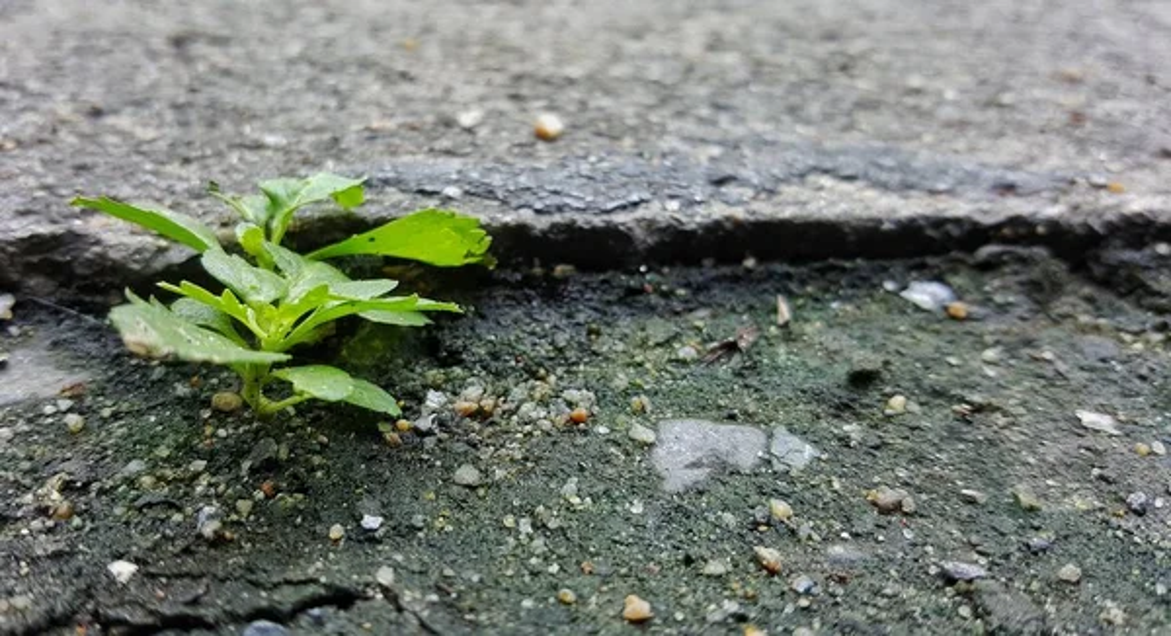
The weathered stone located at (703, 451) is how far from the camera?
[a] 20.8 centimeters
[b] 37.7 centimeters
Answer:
[a]
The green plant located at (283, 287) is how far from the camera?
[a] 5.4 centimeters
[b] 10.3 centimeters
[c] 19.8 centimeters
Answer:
[c]
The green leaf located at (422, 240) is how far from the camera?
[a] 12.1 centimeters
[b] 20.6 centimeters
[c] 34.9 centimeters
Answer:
[b]
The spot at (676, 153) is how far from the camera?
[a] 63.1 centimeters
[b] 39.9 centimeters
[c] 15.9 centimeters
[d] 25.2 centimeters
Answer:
[d]
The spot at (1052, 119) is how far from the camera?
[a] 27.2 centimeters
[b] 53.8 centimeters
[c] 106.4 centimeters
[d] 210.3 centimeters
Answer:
[a]
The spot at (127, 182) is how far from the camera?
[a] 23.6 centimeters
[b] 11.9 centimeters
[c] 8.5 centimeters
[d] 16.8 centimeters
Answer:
[a]
